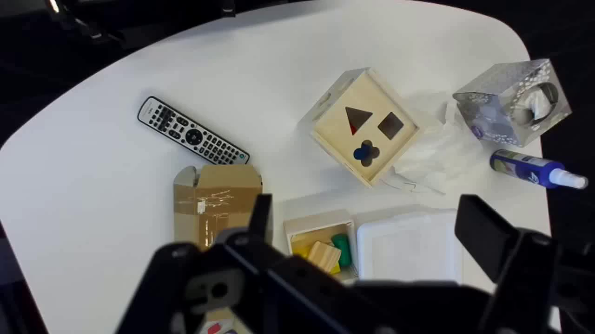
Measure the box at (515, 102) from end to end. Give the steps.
Real size: about 16.7 cm
Endpoints: (491, 67), (538, 136)
Size in pixels = sqrt((538 - 491)^2 + (136 - 67)^2) = 83 px
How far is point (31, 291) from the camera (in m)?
0.653
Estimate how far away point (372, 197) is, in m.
0.732
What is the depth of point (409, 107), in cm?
55.9
